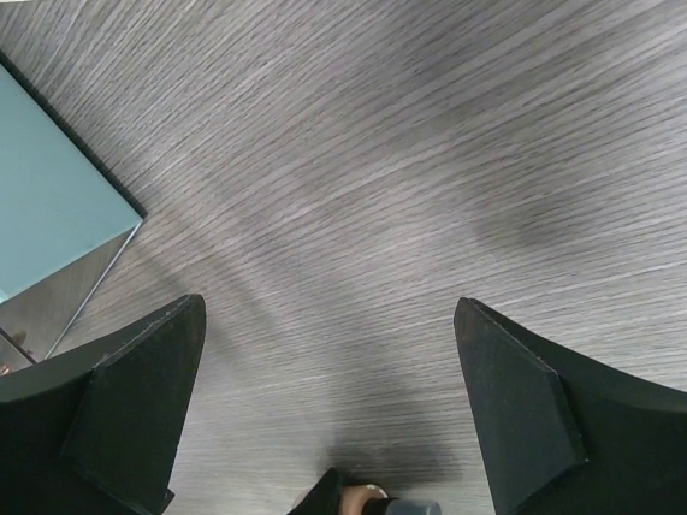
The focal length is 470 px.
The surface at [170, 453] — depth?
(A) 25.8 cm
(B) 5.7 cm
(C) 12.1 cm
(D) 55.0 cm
C
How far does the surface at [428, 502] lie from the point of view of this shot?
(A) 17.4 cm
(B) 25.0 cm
B
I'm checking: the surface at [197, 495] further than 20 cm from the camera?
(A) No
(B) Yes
B
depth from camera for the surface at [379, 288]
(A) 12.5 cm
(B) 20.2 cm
B
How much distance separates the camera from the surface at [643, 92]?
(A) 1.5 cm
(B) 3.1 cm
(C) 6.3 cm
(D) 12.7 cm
D
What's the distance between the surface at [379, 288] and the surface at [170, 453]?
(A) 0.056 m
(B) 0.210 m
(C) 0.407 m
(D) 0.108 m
D
